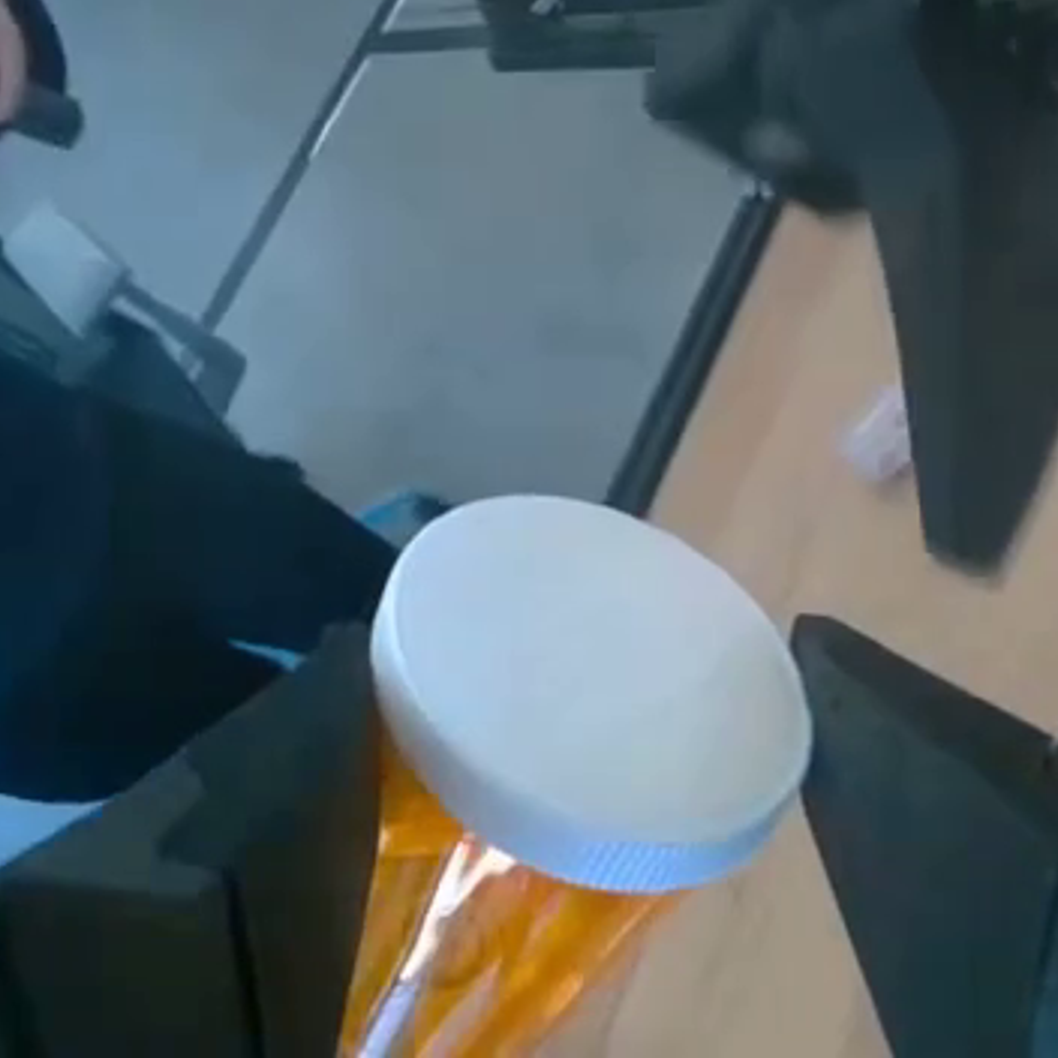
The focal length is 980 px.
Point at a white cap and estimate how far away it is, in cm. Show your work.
Location: (584, 668)
Edge pixels: (397, 568), (777, 821)
Size in pixels = √((777 − 397)² + (821 − 568)²) = 457 px
Actual size ≈ 4.2 cm
Depth = focal length × actual size ÷ size in pixels = 980 × 4.2 ÷ 457 = 9.0 cm
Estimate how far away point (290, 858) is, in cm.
6.6
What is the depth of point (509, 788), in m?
0.08
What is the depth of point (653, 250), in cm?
171.4
